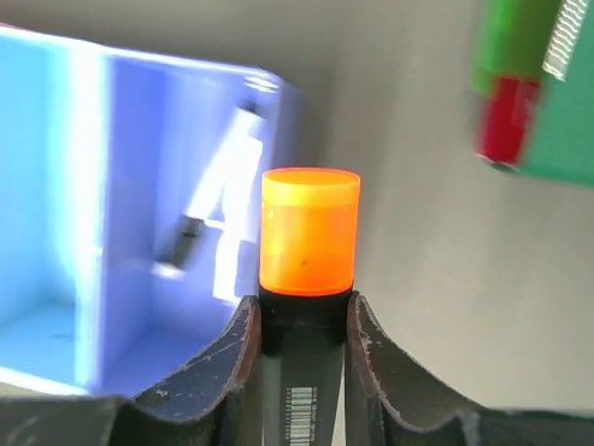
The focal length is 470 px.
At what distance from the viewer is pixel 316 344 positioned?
0.13 metres

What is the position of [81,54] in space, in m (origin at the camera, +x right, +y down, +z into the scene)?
(-0.121, -0.094, 0.273)

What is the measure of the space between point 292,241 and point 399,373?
4.7 cm

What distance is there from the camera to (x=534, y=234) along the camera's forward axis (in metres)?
0.24

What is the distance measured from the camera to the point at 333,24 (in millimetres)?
249

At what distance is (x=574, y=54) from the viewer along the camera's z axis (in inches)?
5.94

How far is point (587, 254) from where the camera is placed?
0.789ft

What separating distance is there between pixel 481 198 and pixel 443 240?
30 millimetres

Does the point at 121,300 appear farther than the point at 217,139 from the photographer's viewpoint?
No

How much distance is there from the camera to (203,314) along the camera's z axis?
29.2 cm

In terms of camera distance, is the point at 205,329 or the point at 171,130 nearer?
the point at 171,130

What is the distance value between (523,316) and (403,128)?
124 mm

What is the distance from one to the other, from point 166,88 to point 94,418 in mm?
236

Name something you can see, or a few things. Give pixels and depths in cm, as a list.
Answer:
- orange-capped black highlighter [310,238]: 12.0 cm

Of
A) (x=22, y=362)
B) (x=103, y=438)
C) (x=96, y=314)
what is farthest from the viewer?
(x=22, y=362)

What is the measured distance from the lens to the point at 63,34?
28.4 centimetres

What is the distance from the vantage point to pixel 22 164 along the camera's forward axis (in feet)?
0.85

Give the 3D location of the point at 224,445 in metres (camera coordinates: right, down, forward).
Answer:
(-0.010, 0.030, 0.062)
